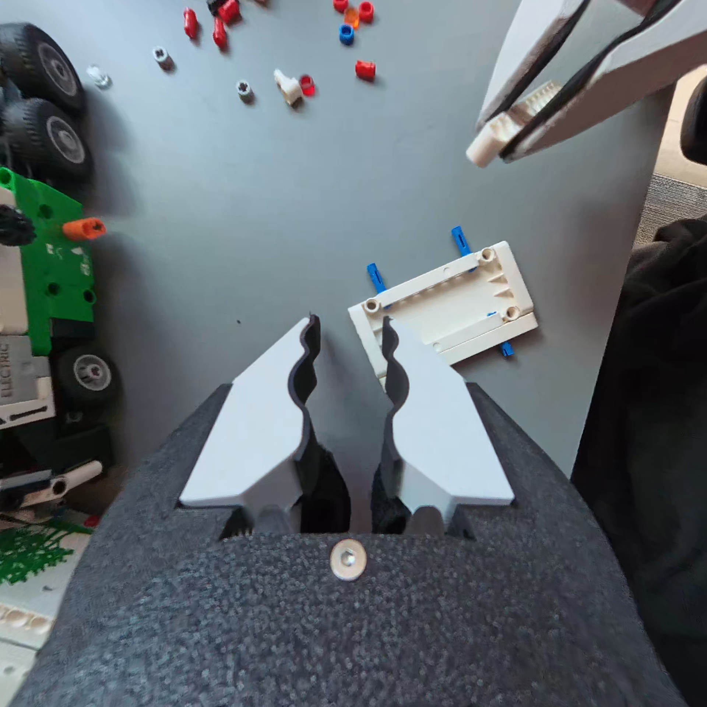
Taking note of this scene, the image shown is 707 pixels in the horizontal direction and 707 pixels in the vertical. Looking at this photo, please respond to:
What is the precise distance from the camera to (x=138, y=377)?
15.6 centimetres

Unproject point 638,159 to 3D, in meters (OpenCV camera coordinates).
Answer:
(0.153, -0.104, 0.159)

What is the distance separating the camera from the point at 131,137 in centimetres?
15.4

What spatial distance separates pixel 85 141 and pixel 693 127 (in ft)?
1.289

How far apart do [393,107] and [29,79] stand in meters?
0.164

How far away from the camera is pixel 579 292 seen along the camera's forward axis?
0.524 ft

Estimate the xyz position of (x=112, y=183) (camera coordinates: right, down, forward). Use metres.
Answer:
(-0.125, -0.088, 0.154)

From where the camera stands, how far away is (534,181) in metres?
0.158

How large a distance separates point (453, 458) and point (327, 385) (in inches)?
1.87

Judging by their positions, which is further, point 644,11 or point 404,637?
point 644,11

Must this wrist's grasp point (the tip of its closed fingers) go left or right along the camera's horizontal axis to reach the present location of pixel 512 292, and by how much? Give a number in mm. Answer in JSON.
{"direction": "right", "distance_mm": 83}

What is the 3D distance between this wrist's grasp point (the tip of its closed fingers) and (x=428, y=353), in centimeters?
5.4

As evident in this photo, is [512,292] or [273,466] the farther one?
[512,292]

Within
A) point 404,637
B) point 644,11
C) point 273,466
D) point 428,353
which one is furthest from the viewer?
point 644,11

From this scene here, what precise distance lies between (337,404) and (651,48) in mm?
154

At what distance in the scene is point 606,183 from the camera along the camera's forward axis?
0.159 metres

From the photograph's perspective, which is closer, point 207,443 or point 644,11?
point 207,443

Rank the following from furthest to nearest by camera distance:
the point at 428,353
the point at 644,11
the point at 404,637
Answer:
1. the point at 644,11
2. the point at 428,353
3. the point at 404,637

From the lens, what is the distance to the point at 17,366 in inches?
4.24

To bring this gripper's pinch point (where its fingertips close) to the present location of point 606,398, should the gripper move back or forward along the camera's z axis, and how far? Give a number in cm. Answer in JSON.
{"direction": "forward", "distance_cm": 9.4}

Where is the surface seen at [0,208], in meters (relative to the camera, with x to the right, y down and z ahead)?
(-0.115, -0.047, 0.097)

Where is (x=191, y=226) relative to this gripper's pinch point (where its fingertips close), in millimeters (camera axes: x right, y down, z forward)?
(-85, -52, 3)

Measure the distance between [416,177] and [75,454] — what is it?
207mm

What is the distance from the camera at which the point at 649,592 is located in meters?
0.199

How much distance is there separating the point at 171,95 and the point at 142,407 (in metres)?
0.163

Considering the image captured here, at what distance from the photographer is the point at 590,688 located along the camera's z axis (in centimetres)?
3.8

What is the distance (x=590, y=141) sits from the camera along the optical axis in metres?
0.158
